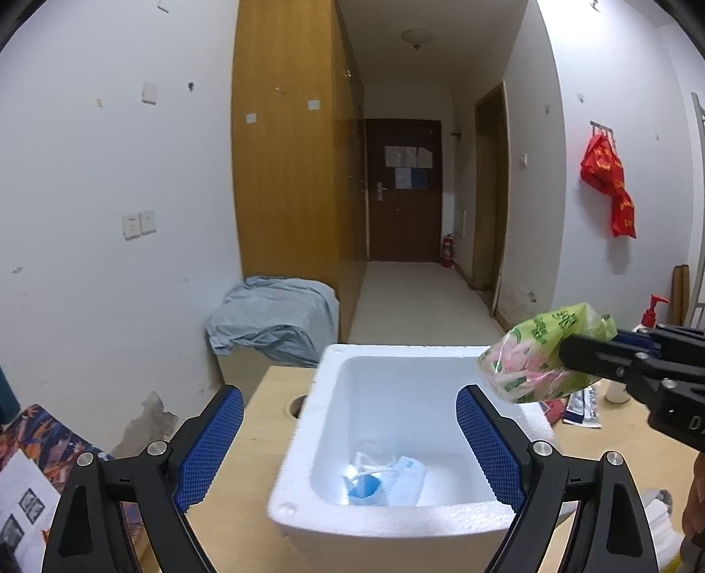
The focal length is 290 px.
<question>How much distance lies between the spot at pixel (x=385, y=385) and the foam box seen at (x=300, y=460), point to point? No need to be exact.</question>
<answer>about 13 cm</answer>
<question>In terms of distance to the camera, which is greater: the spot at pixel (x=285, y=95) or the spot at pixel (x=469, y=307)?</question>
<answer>the spot at pixel (x=469, y=307)</answer>
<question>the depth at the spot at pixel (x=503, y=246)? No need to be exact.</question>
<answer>about 218 cm</answer>
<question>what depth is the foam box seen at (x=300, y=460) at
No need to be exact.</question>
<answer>about 15 cm</answer>
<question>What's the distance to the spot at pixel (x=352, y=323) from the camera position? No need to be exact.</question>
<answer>about 232 cm</answer>
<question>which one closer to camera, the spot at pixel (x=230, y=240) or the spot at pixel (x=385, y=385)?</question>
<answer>the spot at pixel (x=385, y=385)</answer>
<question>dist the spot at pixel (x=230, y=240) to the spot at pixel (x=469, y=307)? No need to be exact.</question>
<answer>about 211 cm</answer>
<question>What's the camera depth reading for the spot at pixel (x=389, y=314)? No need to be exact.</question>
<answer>about 249 cm</answer>
